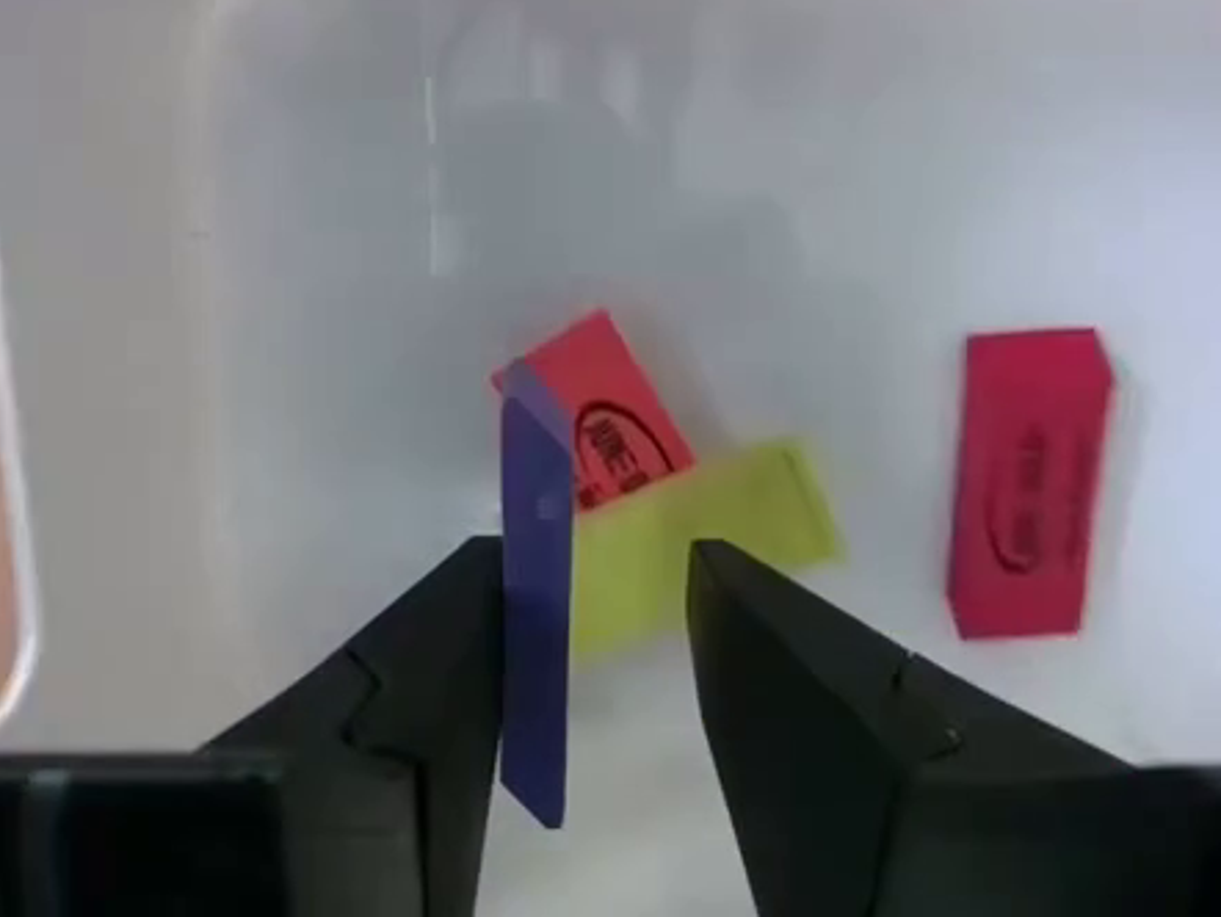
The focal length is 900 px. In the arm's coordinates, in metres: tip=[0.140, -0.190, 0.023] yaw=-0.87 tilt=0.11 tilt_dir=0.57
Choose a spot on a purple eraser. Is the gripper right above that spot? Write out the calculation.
Purple eraser: at (531, 586)
Going straight down, the gripper lands at: (595, 507)
Error right in the picture ≈ -0.010 m
Error up in the picture ≈ 0.006 m (measured parallel to the ground, though from here the point appears below the landing spot)
Picture right, in the arm's axes = (cos(yaw), sin(yaw)) = (cos(-0.87), sin(-0.87)) = (0.645, -0.764)
Picture up, in the arm's axes = (-sin(yaw), cos(yaw)) = (0.764, 0.645)
Move = error right × picture right + error up × picture up = -0.010 × (0.645, -0.764) + 0.006 × (0.764, 0.645) = (-0.002, 0.012) m
Target = tip + move = (0.140, -0.190) + (-0.002, 0.012) = (0.138, -0.178) m
Distance to move = √((-0.002)² + 0.012²) = 0.012 m
Lined up (within 0.02 m)? 0.012 < 0.02, so yes
